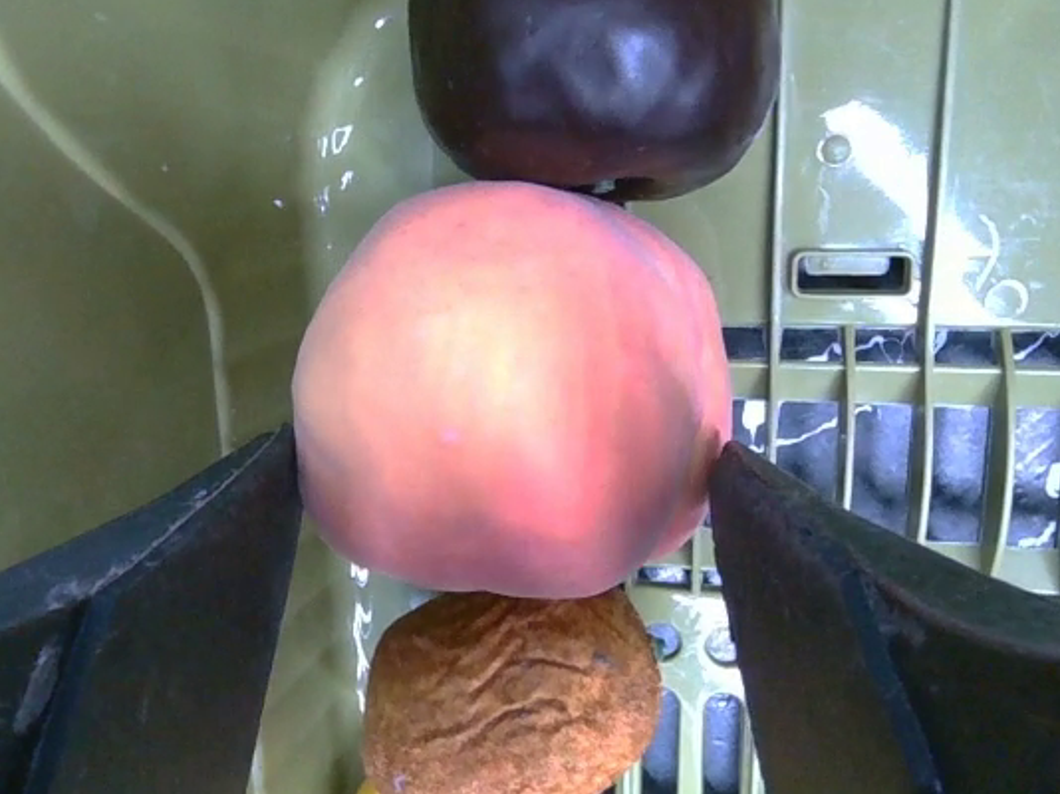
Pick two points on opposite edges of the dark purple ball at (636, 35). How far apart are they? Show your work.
Actual size ≈ 6.2 cm
Edges: (409, 35), (779, 35)
Size in pixels = 779 - 409 = 370 px
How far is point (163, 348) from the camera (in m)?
0.163
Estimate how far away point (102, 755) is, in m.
0.080
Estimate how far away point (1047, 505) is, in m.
0.186
